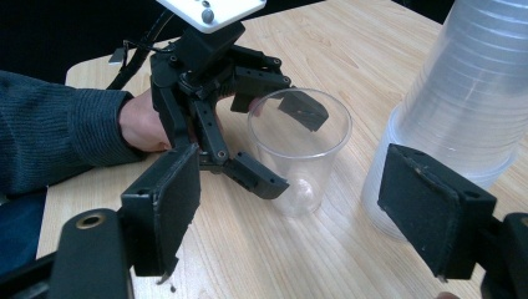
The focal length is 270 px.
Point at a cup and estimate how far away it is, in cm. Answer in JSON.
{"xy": [305, 131], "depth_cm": 22.3}
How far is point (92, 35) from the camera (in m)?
0.703
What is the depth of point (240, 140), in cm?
30.6
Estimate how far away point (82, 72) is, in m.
0.428
